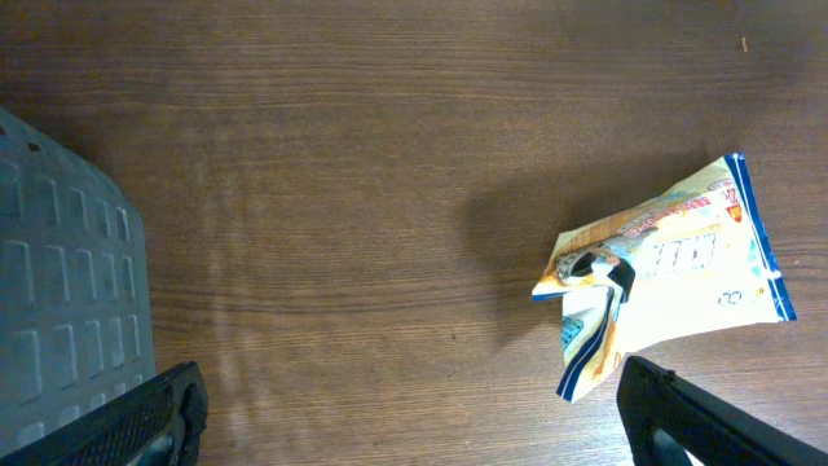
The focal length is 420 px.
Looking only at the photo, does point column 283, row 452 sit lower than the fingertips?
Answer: yes
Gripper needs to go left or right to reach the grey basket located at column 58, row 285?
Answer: left
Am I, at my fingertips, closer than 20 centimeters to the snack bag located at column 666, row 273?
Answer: no
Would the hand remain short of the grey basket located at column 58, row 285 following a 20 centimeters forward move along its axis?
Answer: no
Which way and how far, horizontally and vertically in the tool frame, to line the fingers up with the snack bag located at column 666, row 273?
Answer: 17.9 centimeters right and 8.4 centimeters down
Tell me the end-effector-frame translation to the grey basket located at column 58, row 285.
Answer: 17.7 centimeters left, 4.1 centimeters down and 10.3 centimeters forward
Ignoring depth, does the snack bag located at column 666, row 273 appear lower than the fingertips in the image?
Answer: no
